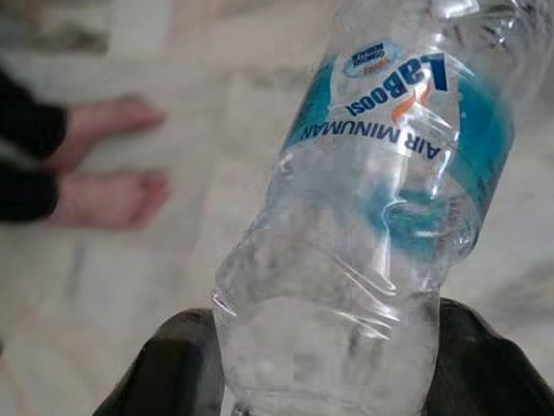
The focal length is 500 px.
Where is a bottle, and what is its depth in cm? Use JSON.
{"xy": [391, 159], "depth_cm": 9.3}
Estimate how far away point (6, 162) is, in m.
0.739
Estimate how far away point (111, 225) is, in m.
0.808
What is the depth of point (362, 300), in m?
0.085
